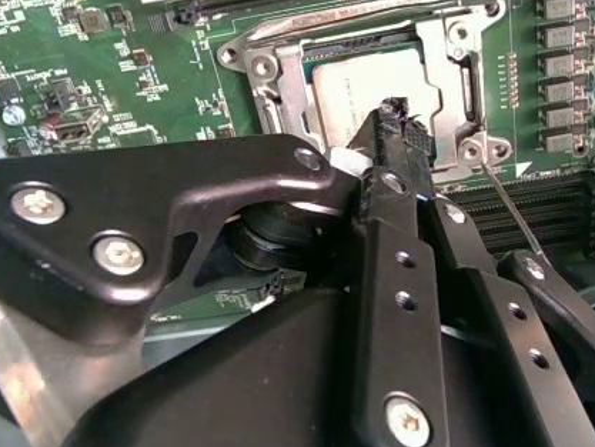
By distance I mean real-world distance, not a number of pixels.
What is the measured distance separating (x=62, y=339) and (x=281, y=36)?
0.148m

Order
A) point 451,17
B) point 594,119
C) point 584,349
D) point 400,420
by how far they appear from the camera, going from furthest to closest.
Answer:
point 594,119 → point 451,17 → point 584,349 → point 400,420

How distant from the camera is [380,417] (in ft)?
0.214

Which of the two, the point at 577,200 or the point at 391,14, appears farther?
the point at 577,200

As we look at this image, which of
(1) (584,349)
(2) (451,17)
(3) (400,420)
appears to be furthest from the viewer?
(2) (451,17)

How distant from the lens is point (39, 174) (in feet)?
0.264

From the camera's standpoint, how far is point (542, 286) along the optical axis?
108mm

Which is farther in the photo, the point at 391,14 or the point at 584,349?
the point at 391,14

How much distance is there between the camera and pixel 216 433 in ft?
0.211

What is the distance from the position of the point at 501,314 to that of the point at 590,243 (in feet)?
0.535

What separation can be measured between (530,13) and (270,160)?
13.2 centimetres

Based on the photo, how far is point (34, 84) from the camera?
214 mm

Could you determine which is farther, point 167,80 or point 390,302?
point 167,80

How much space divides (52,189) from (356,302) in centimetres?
4.6

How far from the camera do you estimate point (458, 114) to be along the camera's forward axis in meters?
0.201

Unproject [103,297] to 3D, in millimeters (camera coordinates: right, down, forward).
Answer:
(-23, 9, 70)

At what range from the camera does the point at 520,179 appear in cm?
22.2

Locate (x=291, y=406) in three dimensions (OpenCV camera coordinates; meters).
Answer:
(-0.001, 0.022, 0.071)

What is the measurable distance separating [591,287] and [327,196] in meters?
0.169

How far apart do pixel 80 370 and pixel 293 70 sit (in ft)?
0.479

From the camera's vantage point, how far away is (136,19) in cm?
19.8

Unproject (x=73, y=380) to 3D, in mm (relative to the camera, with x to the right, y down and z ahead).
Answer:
(-26, 18, 70)

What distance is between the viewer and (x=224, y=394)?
0.069 metres
